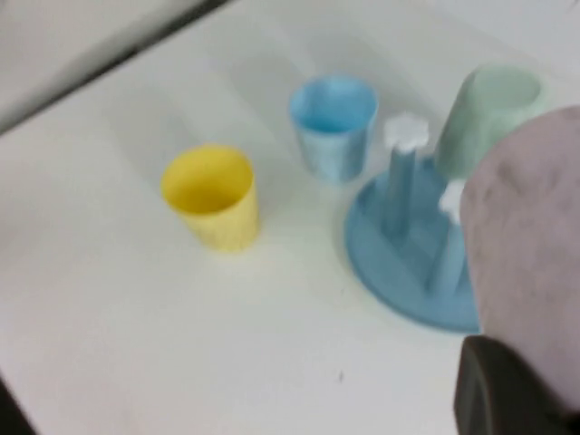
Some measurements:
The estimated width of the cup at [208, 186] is 3.9 inches.
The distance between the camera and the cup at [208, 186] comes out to 19.8 inches.
